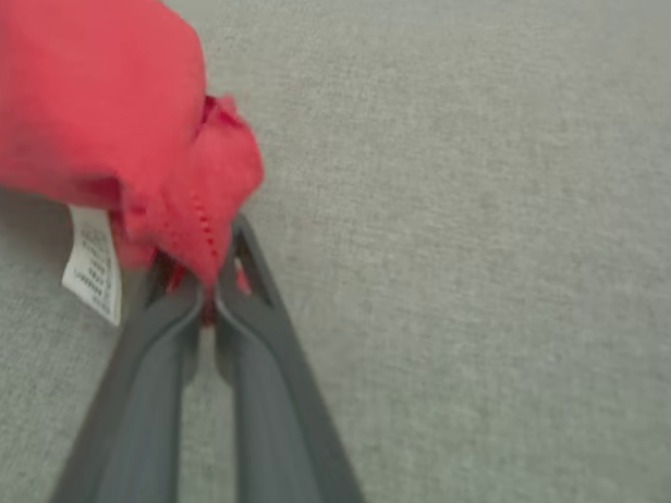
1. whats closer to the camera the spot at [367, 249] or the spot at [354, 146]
spot at [367, 249]
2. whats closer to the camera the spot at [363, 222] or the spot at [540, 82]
spot at [363, 222]
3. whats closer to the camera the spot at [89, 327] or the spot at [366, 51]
spot at [89, 327]
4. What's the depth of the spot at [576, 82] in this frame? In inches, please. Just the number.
9.9
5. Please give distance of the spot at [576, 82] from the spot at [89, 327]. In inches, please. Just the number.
8.8
